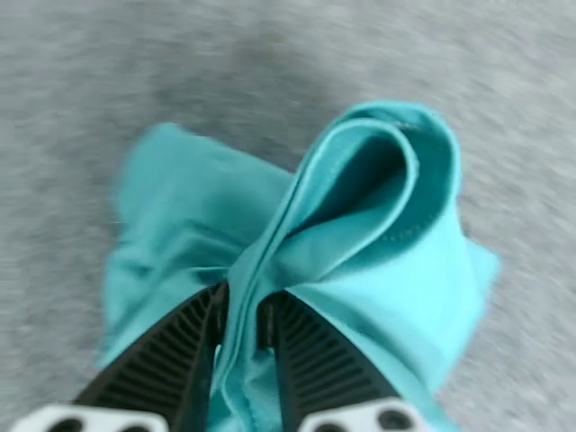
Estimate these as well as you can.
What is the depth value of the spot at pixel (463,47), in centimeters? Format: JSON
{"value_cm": 24.5}
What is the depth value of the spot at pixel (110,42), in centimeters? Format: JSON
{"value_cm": 26.2}
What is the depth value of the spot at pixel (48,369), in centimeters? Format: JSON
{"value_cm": 23.7}
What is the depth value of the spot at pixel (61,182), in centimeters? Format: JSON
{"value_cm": 25.2}
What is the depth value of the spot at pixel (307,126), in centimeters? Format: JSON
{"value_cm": 24.5}
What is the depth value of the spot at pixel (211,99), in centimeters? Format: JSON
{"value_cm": 25.1}
